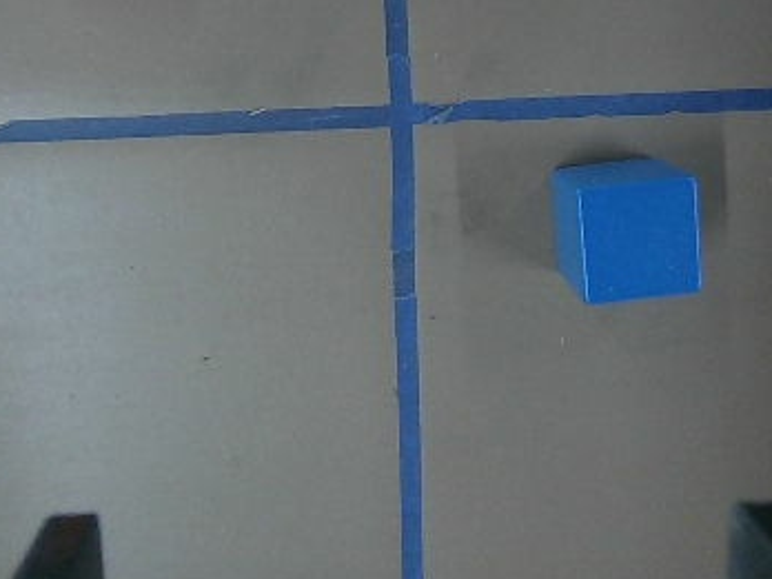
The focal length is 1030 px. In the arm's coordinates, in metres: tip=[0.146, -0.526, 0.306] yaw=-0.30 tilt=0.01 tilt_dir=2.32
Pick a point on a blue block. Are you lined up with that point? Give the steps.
Blue block: pixel (626, 216)
Spot straight below the gripper: (366, 227)
Error right in the picture ≈ 0.104 m
Error up in the picture ≈ 0.011 m
Picture right, in the arm's axes = (cos(yaw), sin(yaw)) = (cos(-0.30), sin(-0.30)) = (0.955, -0.296)
Picture up, in the arm's axes = (-sin(yaw), cos(yaw)) = (0.296, 0.955)
Move = error right × picture right + error up × picture up = 0.104 × (0.955, -0.296) + 0.011 × (0.296, 0.955) = (0.103, -0.020) m
Goal = tip + move = (0.146, -0.526) + (0.103, -0.020) = (0.249, -0.546) m
Distance to move = √(0.103² + (-0.020)²) = 0.105 m
Lined up (within 0.02 m)? 0.105 ≥ 0.02, so no
